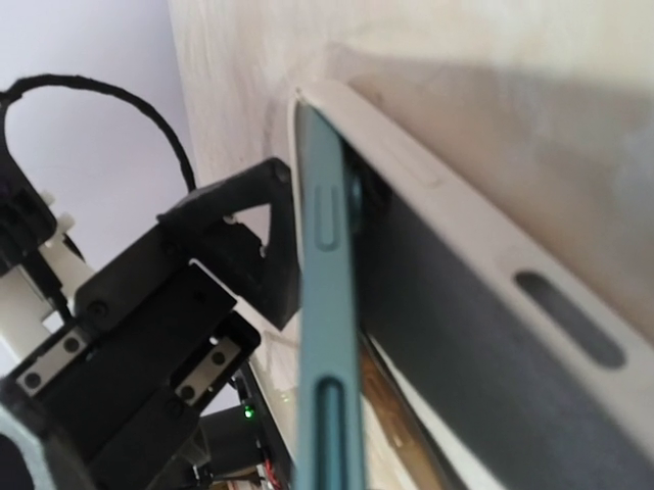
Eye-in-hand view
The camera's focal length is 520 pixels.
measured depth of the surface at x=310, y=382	2.4 inches
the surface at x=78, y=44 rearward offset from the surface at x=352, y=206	15.4 inches
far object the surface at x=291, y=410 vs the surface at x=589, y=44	the surface at x=291, y=410
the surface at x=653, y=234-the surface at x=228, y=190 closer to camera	the surface at x=653, y=234
